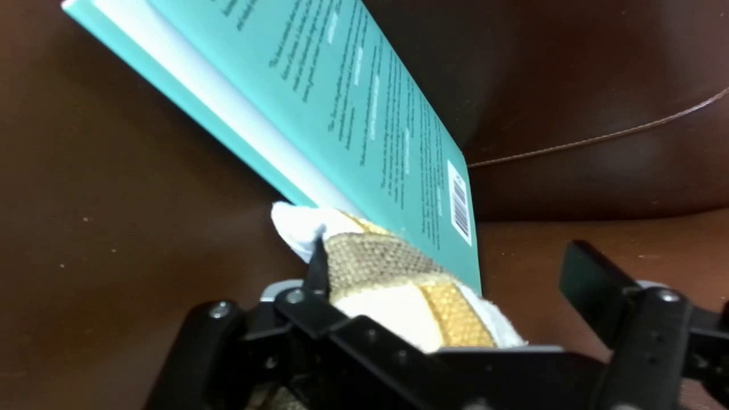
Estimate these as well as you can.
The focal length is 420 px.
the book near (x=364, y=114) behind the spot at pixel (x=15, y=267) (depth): 3.8in
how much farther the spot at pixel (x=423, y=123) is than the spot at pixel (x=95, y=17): 6.9in
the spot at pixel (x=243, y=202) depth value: 6.7in
